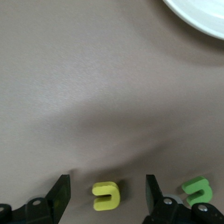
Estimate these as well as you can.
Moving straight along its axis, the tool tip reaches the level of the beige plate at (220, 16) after 0.4 in.
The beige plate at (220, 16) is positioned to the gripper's right.
